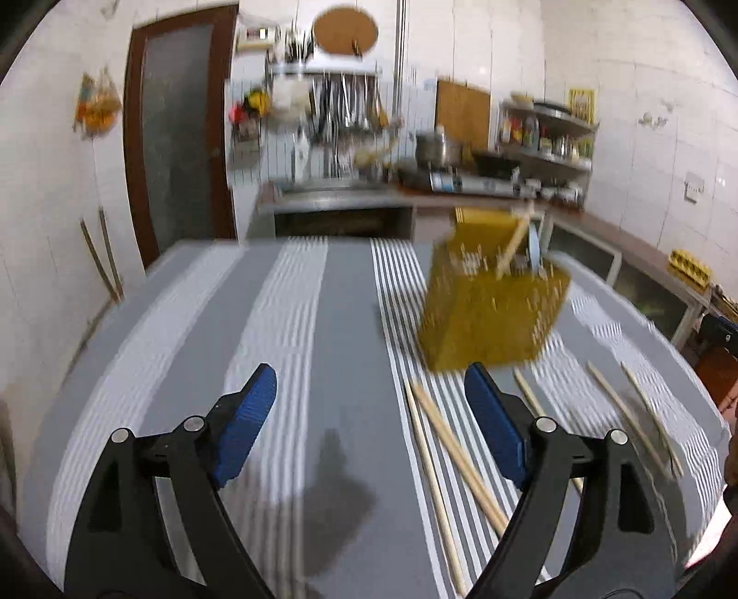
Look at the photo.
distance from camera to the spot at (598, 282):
529 mm
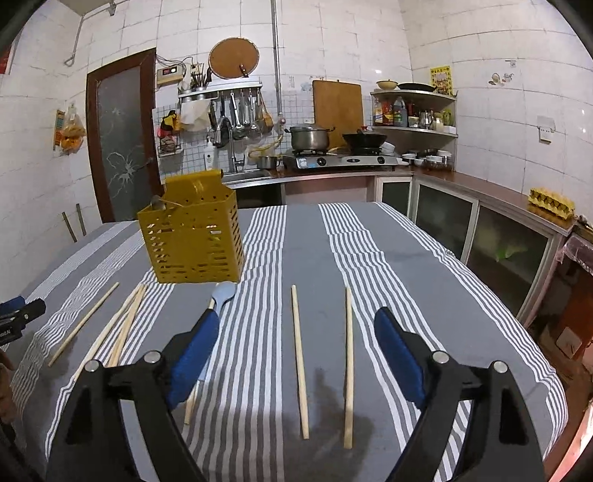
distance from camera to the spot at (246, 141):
1547 mm
